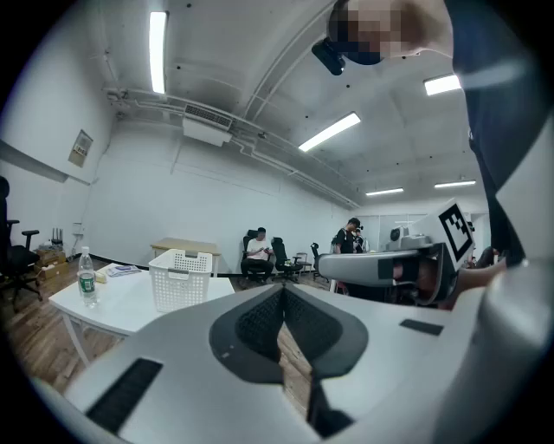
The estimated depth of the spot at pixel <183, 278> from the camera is 1.3ft.
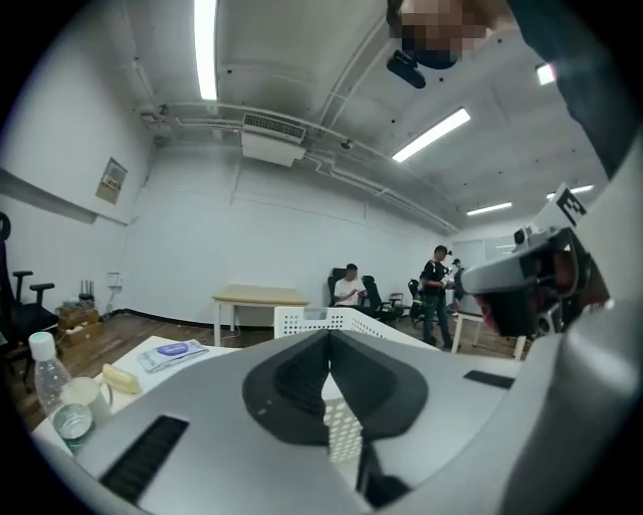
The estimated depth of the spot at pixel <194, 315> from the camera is 6.2ft.
